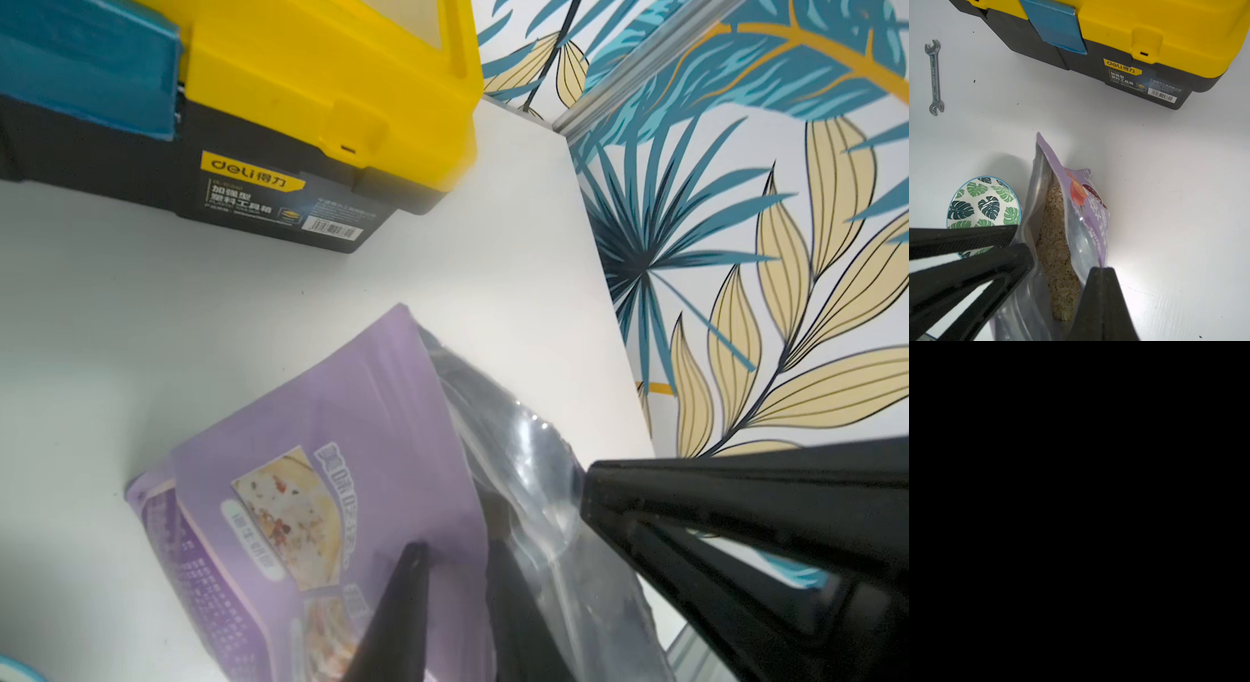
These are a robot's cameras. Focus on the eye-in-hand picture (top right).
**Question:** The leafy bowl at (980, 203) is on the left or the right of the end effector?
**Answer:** Left.

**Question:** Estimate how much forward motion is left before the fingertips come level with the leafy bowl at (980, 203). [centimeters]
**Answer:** Approx. 20.3 cm.

